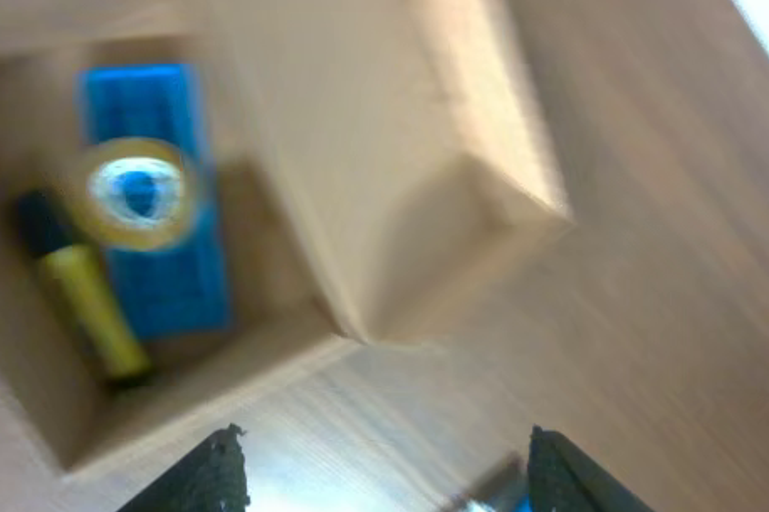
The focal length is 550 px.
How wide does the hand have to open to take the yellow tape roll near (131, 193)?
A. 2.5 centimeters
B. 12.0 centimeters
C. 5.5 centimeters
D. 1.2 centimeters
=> C
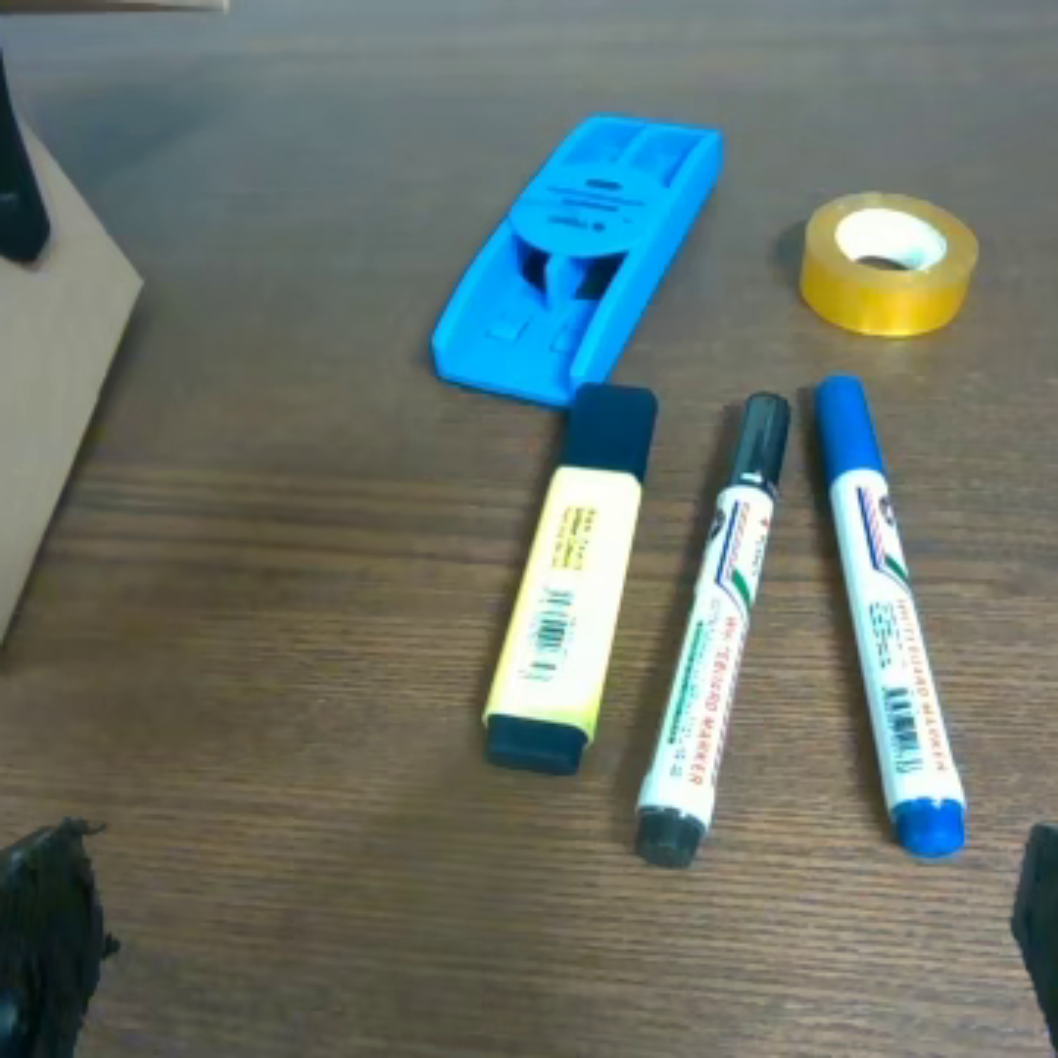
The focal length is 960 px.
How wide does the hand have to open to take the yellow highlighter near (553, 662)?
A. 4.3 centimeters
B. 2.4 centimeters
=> B
